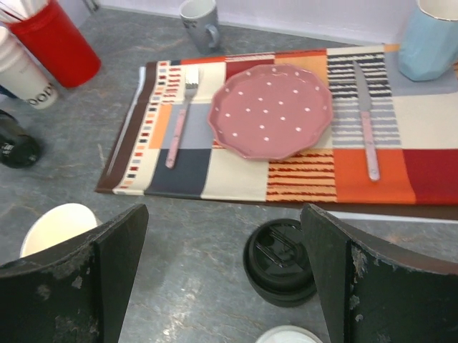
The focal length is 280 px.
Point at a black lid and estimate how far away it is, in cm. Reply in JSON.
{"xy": [278, 250], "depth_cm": 29.4}
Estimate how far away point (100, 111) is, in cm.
55.8
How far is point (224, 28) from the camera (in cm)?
61.1
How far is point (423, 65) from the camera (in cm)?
40.2
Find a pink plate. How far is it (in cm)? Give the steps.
Pixel: (272, 111)
Edge pixels: (210, 111), (332, 111)
Size in the image = 332 - 210 = 122 px
Actual size ≈ 19.3 cm
Depth = focal length · actual size / size in the image = 280 · 19.3 / 122 = 44.3 cm
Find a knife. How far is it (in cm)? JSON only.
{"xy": [366, 122], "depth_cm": 41.2}
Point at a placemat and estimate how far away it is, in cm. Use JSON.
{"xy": [233, 176], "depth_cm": 41.8}
